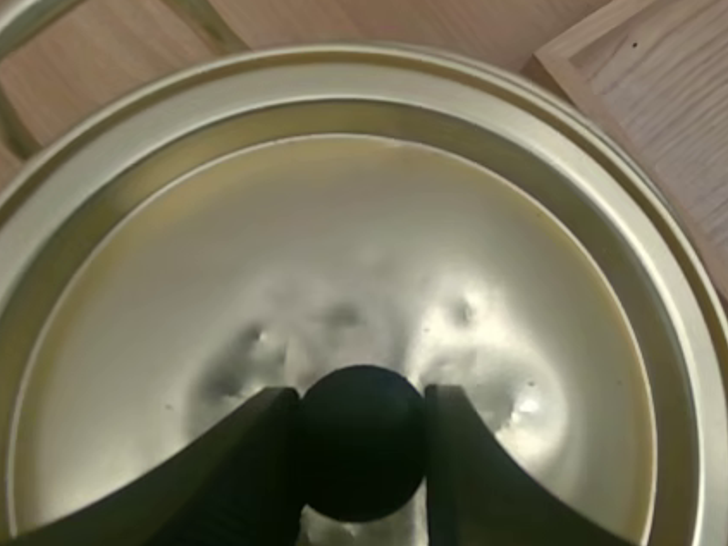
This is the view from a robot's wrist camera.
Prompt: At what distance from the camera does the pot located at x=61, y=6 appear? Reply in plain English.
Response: Approximately 13.4 centimeters.

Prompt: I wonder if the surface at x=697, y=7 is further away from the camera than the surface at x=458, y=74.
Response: Yes

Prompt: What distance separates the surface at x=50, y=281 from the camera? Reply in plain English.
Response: Close to 14.1 centimeters.

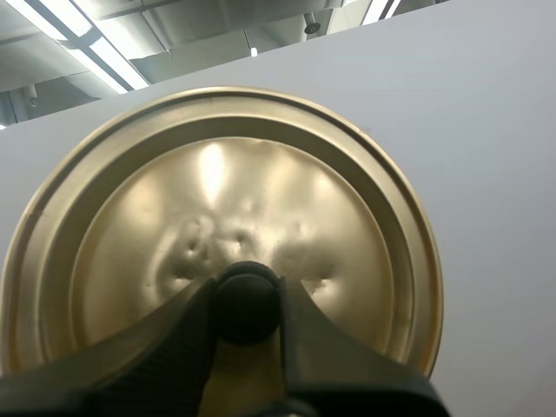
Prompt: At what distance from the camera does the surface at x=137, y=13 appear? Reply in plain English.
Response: Approximately 266.2 centimeters.

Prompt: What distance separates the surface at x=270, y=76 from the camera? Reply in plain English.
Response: Close to 41.0 centimeters.

